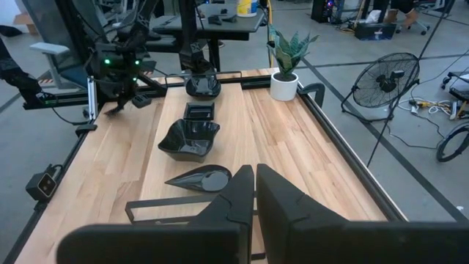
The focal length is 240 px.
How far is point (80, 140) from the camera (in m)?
0.71
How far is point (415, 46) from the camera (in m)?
3.64
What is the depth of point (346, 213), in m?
0.49
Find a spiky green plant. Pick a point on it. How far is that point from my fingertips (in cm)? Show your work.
Where the fingertips would meet: pixel (255, 174), depth ≈ 10.9 cm
Spiky green plant: pixel (289, 51), depth ≈ 74.5 cm
Ahead = object depth − fingertip depth = 74.5 − 10.9 = 63.6 cm
Right of the fingertips ≈ 16.9 cm
Down from the fingertips ≈ -27.7 cm
Total distance = √(ahead² + right² + down²) = √(63.6² + 16.9² + (-27.7)²) = 71.4 cm
